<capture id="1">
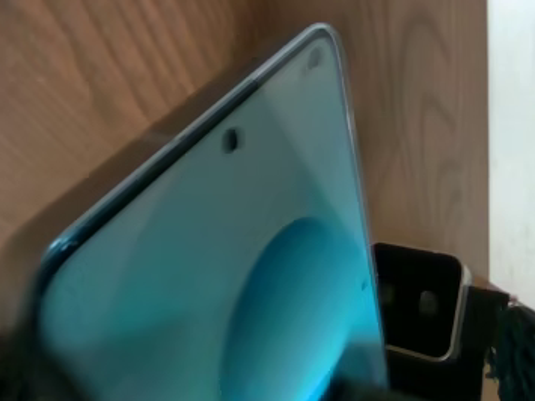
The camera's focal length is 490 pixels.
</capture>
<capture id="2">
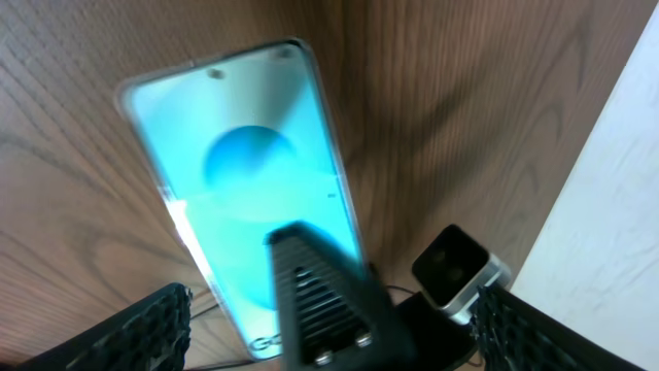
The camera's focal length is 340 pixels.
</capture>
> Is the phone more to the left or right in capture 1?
Right
